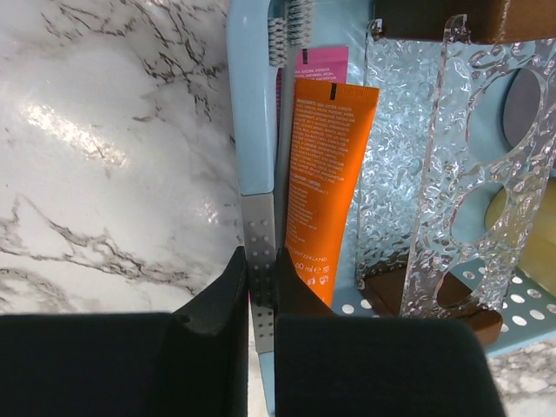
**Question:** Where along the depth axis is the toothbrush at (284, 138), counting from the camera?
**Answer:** ~17 cm.

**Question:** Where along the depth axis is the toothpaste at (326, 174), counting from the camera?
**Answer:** ~15 cm.

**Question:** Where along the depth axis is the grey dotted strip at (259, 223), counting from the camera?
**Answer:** ~12 cm.

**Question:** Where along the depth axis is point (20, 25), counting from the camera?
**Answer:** ~14 cm.

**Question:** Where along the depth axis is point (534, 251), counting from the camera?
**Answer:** ~23 cm.

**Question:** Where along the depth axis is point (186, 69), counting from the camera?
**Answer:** ~17 cm.

